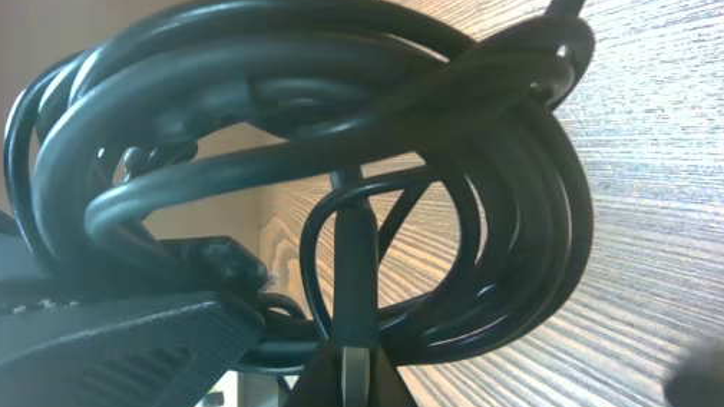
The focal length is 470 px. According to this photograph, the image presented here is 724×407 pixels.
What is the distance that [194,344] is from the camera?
9.1 cm

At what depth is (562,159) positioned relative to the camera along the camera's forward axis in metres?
0.097

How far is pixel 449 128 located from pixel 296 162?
0.028 meters

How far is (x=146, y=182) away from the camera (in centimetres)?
7.5

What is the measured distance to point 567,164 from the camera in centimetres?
9.7

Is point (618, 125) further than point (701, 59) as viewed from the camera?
Yes

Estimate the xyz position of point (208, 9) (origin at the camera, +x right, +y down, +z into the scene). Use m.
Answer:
(-0.026, -0.033, 0.077)

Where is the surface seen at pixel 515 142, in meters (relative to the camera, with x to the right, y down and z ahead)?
(0.030, -0.012, 0.092)

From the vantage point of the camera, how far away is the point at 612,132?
0.194 m

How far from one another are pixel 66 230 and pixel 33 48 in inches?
31.59

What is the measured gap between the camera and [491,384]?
0.270 m

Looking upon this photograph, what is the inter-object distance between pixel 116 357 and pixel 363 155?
59mm

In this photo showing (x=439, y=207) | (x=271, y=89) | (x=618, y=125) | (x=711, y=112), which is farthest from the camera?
(x=439, y=207)

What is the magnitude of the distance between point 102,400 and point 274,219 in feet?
2.182

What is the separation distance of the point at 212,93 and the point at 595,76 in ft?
0.588

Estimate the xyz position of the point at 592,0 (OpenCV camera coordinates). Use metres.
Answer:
(0.101, -0.089, 0.201)

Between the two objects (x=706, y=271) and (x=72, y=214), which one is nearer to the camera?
(x=72, y=214)

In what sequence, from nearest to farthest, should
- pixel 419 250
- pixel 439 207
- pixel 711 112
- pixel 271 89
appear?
pixel 271 89
pixel 711 112
pixel 439 207
pixel 419 250

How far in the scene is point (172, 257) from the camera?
94mm

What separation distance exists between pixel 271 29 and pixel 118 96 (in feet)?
0.093

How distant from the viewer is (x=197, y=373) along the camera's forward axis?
96 millimetres

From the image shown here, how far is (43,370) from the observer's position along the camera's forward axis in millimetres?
83
